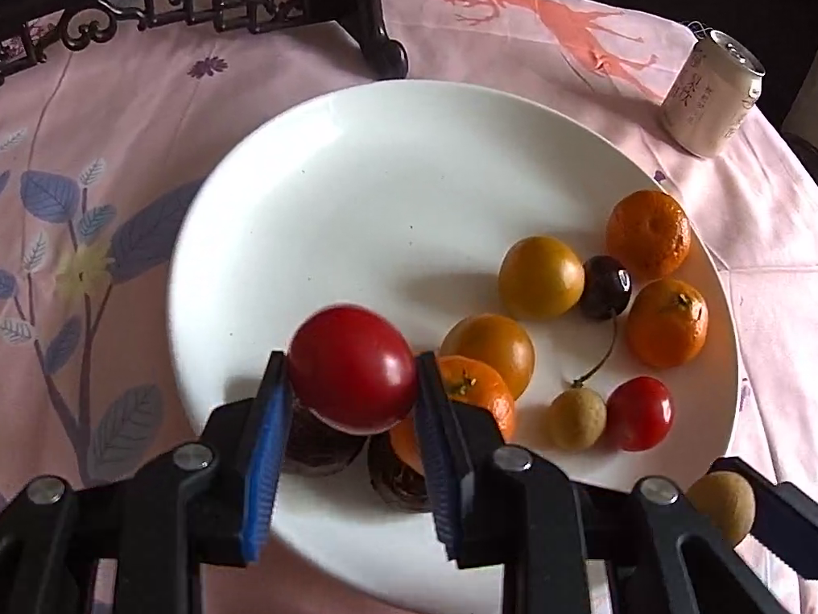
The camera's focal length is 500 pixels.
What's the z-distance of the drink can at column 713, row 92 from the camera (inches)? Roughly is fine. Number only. 11
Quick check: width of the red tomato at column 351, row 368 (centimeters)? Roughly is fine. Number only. 3
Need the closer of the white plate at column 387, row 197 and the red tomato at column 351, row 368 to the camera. red tomato
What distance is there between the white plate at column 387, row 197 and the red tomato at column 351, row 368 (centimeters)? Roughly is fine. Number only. 15
